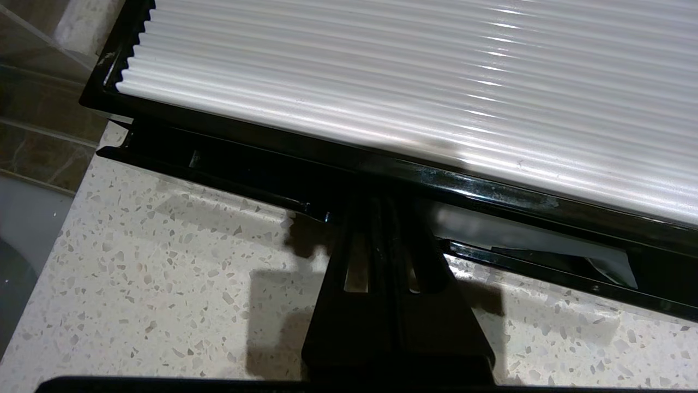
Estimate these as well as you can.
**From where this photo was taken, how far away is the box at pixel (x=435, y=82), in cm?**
10.8 cm

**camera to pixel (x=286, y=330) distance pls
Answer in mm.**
164 mm

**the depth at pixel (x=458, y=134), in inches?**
4.1 in

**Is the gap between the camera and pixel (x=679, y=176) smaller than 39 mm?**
no

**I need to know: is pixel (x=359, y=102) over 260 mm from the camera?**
no

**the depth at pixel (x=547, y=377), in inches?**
5.8 in

